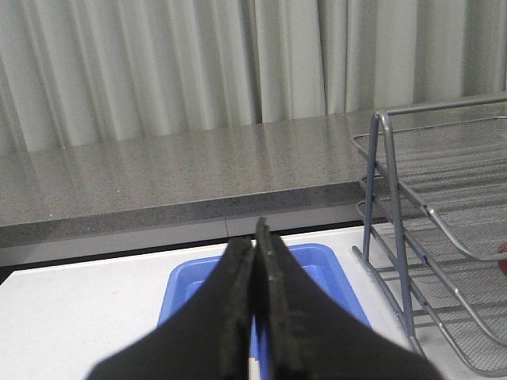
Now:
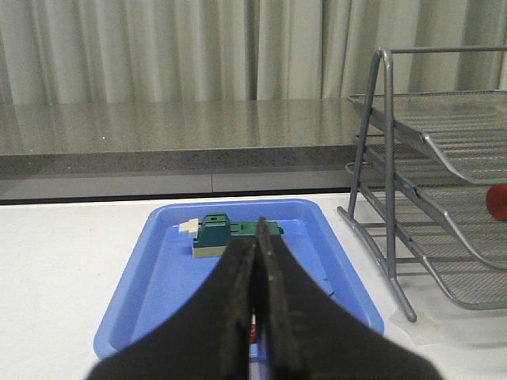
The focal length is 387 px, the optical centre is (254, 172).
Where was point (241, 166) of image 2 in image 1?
[253, 210]
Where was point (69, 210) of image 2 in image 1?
[92, 271]
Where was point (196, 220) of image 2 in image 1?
hidden
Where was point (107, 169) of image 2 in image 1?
[124, 225]
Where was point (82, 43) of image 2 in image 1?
[88, 86]
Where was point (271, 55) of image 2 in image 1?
[273, 79]
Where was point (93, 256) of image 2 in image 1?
[119, 325]
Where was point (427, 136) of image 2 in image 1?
[431, 208]
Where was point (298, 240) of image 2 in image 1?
hidden
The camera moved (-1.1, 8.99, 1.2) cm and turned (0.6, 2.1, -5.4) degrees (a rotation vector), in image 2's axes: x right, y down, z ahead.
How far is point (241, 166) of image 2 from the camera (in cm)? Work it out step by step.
In image 1: (253, 210)
Lens distortion: small
Without the rotation = (253, 210) rotated by (-0.6, -2.1, 5.4) degrees = (235, 213)
Shift in y = 213 - 166 = 47 px
Pixels from centre = 213 - 172 = 41 px
Depth = (focal length × move down - pixels from centre × move ahead) / shift = (387 × 8.99 - 41 × 1.2) / 47 = (3479.13 - 49.2) / 47 = 3429.93 / 47 = 73.0 cm
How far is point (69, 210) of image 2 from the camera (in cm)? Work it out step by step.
In image 1: (92, 271)
Lens distortion: small
Without the rotation = (92, 271) rotated by (-0.6, -2.1, 5.4) degrees = (66, 260)
Shift in y = 260 - 210 = 50 px
Pixels from centre = 260 - 172 = 88 px
Depth = (focal length × move down - pixels from centre × move ahead) / shift = (387 × 8.99 - 88 × 1.2) / 50 = (3479.13 - 105.6) / 50 = 3373.53 / 50 = 67.5 cm
